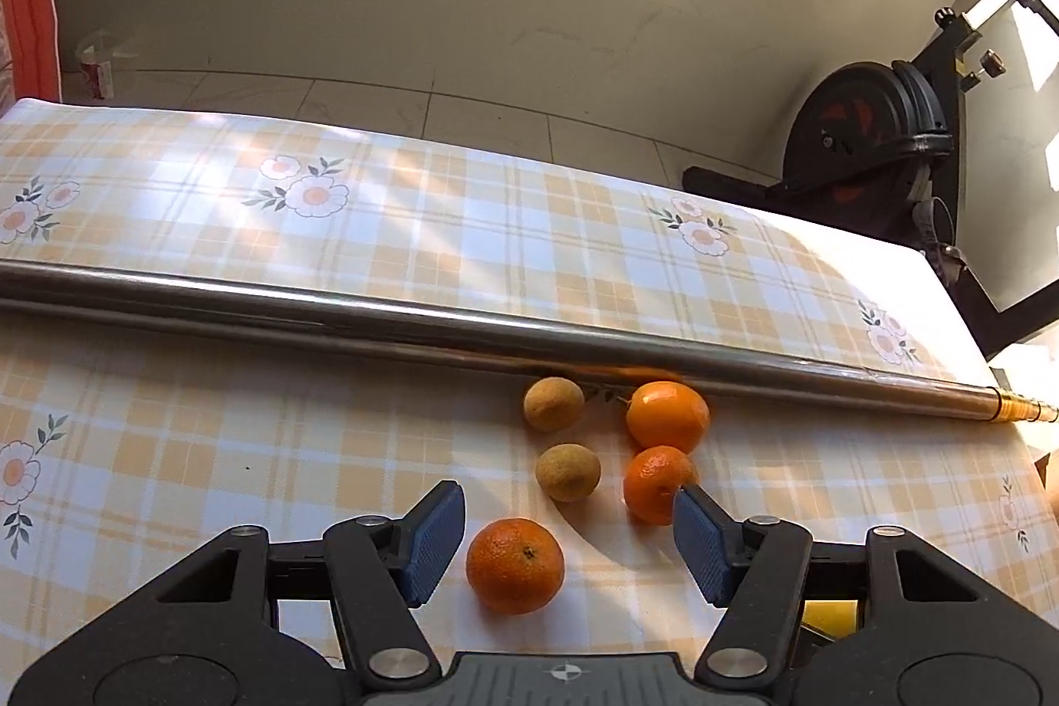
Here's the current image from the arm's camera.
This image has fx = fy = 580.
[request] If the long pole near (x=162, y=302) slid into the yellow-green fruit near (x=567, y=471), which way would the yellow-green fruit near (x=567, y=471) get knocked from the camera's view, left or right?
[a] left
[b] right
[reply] b
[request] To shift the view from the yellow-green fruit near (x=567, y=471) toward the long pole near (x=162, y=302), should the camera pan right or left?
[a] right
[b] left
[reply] b
